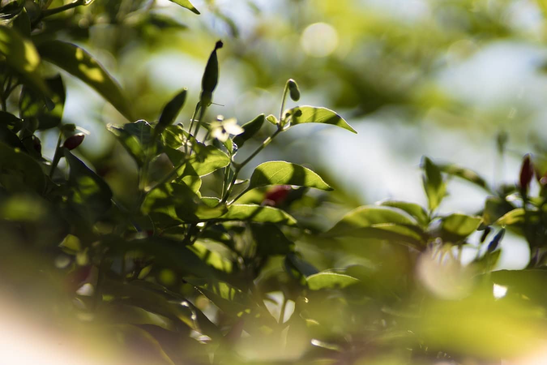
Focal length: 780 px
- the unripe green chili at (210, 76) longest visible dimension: 0.027 m
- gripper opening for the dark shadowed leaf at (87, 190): 0.016 m
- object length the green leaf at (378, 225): 0.048 m
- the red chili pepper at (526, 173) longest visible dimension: 0.020 m
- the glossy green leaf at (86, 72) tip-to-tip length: 0.055 m
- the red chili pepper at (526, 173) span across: 0.007 m
